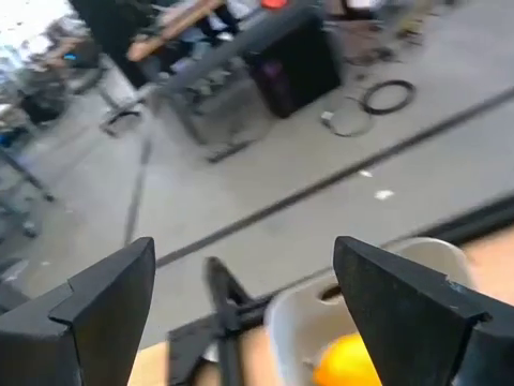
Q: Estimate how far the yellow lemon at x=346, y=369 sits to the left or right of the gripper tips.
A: right by 0.080 m
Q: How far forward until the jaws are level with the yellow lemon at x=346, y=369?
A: 0.083 m
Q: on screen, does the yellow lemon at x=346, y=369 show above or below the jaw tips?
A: below
